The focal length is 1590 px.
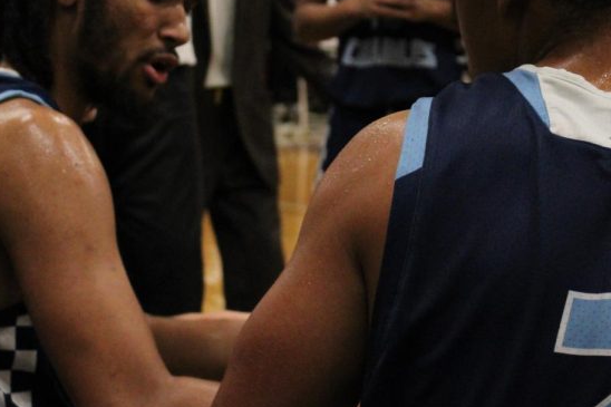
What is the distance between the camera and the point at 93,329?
1.88 meters

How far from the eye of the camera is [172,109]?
3689mm

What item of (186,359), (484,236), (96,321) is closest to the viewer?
(484,236)

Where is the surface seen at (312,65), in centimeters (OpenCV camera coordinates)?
(2, -45, 516)

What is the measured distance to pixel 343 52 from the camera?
13.5ft

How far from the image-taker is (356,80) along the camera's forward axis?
4041 mm

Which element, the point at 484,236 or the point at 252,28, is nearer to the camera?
the point at 484,236

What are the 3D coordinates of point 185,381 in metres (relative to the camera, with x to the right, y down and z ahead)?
(-0.14, 0.21, 1.91)

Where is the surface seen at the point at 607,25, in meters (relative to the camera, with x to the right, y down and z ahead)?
(0.28, -0.17, 1.46)

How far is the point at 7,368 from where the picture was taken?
6.71 ft

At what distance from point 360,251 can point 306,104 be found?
1238 centimetres

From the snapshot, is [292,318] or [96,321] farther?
[96,321]

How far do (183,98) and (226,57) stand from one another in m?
1.05

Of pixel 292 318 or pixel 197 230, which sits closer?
pixel 292 318

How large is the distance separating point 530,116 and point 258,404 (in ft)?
1.14

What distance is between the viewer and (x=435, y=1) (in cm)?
389

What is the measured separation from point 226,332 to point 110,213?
0.50 meters

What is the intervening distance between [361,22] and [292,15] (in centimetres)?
109

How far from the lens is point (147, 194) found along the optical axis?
363cm

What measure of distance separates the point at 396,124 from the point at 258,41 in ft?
11.5

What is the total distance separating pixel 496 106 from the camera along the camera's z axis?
4.55ft

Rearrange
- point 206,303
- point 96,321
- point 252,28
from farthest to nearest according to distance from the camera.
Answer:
point 206,303 > point 252,28 > point 96,321

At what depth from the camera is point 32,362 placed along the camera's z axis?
205 cm
